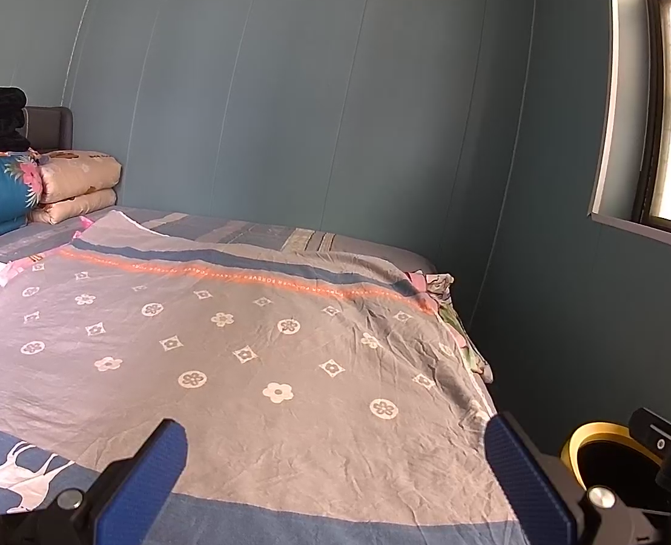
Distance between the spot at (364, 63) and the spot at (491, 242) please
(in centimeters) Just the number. 111.2
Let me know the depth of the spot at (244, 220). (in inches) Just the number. 75.7
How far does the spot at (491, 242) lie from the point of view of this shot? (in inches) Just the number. 71.2
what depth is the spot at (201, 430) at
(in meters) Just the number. 0.419
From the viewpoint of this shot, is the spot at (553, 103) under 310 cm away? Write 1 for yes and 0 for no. 1
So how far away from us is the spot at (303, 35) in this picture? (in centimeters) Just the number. 164.2
